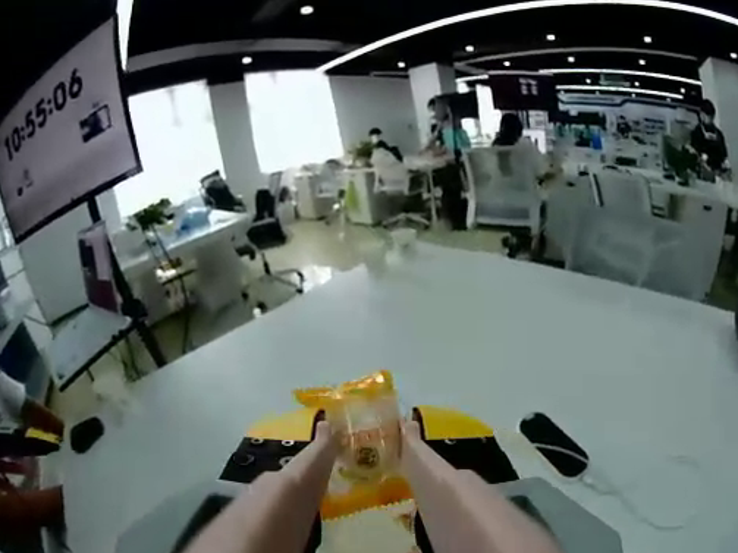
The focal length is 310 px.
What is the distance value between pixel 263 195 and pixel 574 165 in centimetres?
270.4

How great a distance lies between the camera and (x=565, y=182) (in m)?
1.928

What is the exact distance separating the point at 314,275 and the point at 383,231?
4.091 ft

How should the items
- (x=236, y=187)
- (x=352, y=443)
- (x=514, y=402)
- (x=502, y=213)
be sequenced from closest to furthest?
(x=352, y=443)
(x=514, y=402)
(x=502, y=213)
(x=236, y=187)

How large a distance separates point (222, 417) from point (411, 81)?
6.557m

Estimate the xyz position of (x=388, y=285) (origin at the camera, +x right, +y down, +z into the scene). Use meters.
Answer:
(0.049, 0.023, 0.806)

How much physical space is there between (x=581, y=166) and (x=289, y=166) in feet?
14.329

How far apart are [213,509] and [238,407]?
19.57 inches

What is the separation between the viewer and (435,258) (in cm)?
91.1

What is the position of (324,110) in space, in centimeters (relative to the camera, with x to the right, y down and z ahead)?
(-81.1, -302.6, 507.4)

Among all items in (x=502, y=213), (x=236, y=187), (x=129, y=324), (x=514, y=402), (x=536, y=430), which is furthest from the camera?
(x=236, y=187)

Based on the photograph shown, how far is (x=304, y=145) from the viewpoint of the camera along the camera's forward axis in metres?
5.008

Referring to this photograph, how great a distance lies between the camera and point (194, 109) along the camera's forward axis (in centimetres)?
363.1

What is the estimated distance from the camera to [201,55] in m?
2.757

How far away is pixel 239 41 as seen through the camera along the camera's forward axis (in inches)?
108.96

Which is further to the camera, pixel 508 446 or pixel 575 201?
pixel 575 201

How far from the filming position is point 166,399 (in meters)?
0.487

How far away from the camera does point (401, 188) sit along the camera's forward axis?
336.6cm

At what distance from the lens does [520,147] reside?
1758mm

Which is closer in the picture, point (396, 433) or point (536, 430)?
point (396, 433)

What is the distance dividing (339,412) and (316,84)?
596.9 cm

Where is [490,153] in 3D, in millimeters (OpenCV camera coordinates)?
(828, -830, 1877)

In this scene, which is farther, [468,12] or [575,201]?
[468,12]
